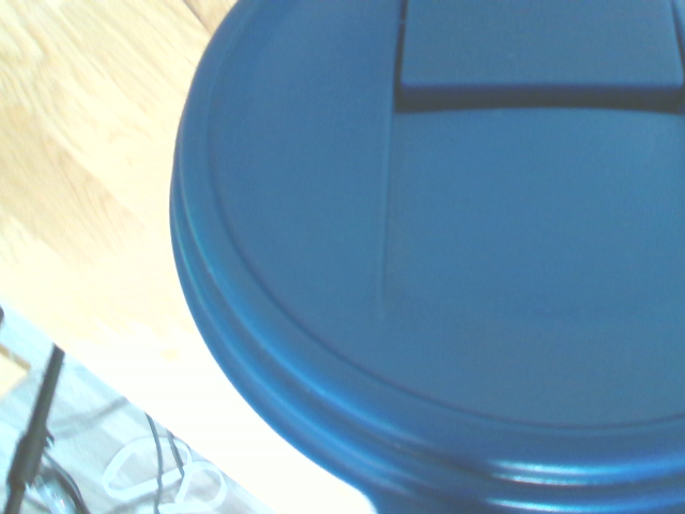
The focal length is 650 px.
**Question:** Please tell me the depth of the spot at x=30, y=166 as seen from the camera. No need to be exact.
**Answer:** roughly 36 centimeters

**Question:** Distance of the spot at x=47, y=167 from the lens? No need to be exact.
**Answer:** roughly 37 centimeters

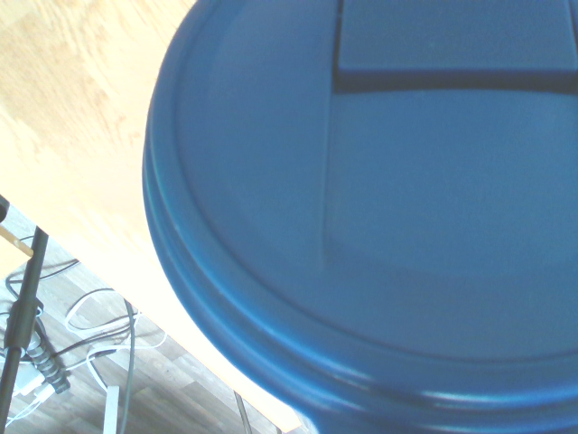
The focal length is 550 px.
**Question:** Please tell me the depth of the spot at x=142, y=386 as seen from the camera. No need to be exact.
**Answer:** roughly 171 centimeters

**Question:** Distance of the spot at x=140, y=374 from the lens? No need to be exact.
**Answer:** roughly 167 centimeters

